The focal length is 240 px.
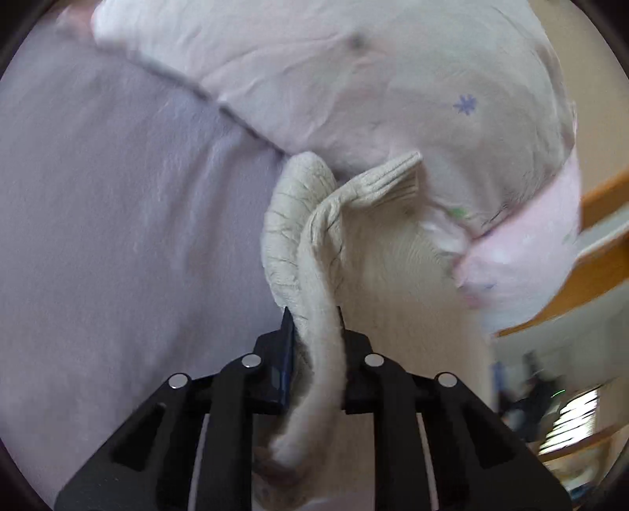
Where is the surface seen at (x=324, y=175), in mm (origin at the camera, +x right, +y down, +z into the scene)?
(6, -49, 141)

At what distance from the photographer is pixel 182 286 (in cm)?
8.8

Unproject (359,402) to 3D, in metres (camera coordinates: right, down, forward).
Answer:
(0.014, 0.046, 0.066)

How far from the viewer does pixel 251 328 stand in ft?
0.344

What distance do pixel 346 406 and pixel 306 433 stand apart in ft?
0.054

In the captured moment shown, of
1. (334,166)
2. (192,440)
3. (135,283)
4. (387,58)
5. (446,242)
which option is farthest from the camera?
(446,242)

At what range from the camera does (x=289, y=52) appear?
96mm

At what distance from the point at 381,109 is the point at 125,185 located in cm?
14.9

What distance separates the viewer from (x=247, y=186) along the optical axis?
130mm

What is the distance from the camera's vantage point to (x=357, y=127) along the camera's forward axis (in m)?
0.140

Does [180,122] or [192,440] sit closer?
[192,440]

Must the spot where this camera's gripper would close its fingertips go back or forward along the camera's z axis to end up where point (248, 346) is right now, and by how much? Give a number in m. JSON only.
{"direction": "back", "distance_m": 0.030}

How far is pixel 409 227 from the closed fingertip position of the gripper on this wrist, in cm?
13.7

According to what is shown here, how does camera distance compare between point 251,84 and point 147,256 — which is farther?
point 251,84

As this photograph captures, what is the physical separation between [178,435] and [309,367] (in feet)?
0.170

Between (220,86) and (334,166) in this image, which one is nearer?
(220,86)

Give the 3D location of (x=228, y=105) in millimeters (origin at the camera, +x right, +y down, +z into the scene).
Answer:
(-56, -100, 129)

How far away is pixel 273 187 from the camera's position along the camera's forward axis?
0.145 metres

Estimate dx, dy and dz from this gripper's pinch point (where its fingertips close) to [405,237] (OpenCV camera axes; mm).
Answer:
(82, -53, 75)

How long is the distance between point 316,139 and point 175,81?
0.111 m

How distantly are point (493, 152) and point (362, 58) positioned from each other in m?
0.144

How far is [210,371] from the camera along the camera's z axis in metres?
0.085

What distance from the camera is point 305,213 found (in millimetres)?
127

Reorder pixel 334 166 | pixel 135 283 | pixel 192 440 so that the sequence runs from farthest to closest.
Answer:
pixel 334 166 → pixel 135 283 → pixel 192 440

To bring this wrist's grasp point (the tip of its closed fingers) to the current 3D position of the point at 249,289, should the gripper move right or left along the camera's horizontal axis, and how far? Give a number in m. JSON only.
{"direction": "left", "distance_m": 0.030}

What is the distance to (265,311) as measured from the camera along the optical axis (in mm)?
114

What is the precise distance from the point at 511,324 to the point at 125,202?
2.320ft
